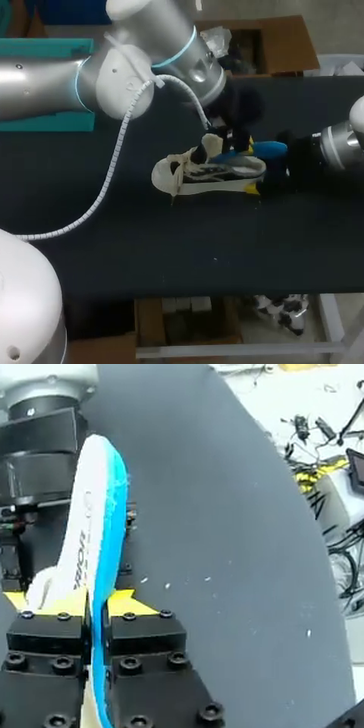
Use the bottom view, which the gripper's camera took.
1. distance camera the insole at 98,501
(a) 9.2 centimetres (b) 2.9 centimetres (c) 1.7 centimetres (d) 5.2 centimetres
(a) 9.2 centimetres
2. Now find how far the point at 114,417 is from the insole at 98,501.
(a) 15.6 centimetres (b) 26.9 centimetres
(b) 26.9 centimetres
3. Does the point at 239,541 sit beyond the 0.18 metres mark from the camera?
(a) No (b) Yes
(b) Yes
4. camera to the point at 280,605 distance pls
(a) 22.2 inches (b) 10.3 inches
(b) 10.3 inches
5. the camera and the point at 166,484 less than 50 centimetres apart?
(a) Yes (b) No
(a) Yes
